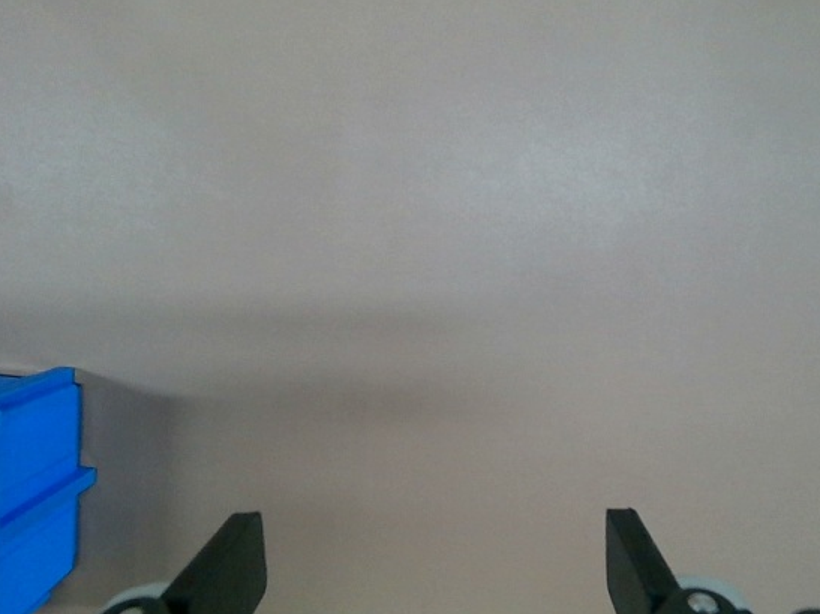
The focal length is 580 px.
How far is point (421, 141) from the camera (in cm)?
61.4
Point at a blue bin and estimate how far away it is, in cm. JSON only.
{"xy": [39, 478], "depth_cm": 58.5}
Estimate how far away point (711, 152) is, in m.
0.616
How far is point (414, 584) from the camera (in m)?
0.686
